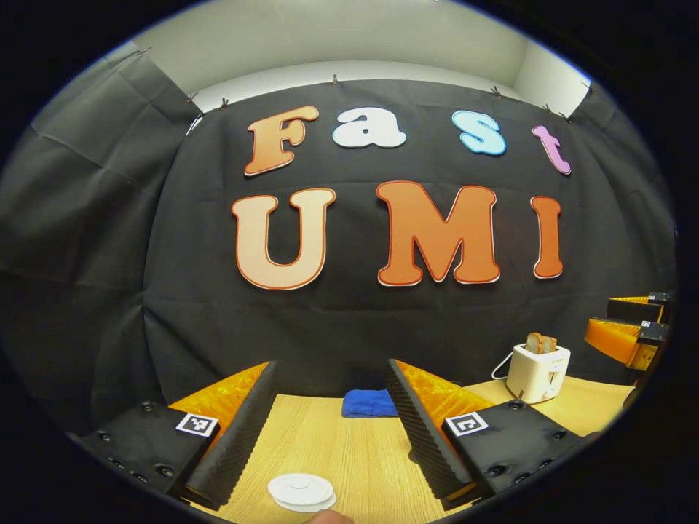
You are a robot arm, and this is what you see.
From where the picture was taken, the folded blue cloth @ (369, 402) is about 51.6 cm away.
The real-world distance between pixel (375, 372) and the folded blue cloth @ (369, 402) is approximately 10.5 cm.
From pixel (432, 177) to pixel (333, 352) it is 62.2 cm.
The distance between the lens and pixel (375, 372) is 59.2 cm.
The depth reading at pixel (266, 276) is 62.1 cm.
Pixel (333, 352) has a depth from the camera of 60.1 cm.
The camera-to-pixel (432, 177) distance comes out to 59.2 cm.
